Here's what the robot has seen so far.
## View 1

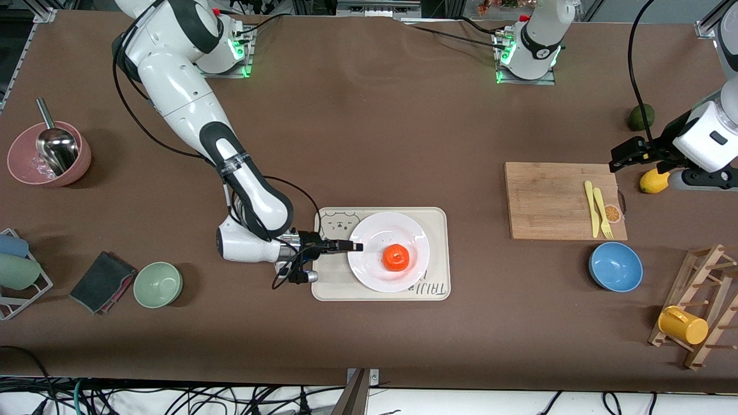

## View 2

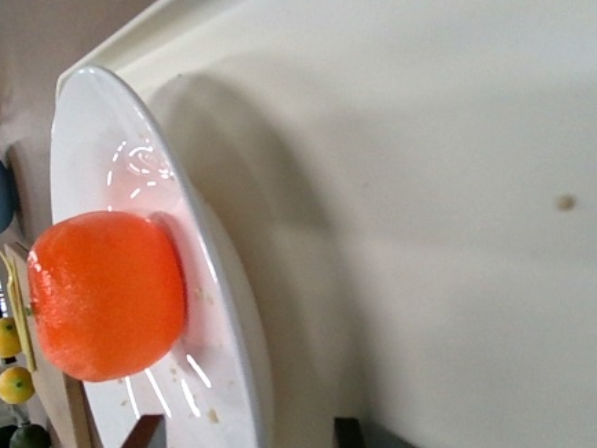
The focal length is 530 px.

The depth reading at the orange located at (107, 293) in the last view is 18.9 centimeters.
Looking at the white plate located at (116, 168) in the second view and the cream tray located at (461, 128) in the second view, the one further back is the white plate.
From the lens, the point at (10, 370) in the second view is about 90.0 centimeters away.
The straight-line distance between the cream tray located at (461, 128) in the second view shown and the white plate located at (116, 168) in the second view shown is 17.1 centimeters.
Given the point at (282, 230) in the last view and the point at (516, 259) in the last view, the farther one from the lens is the point at (282, 230) in the last view.
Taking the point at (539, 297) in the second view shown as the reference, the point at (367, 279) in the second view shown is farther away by 3.8 centimeters.
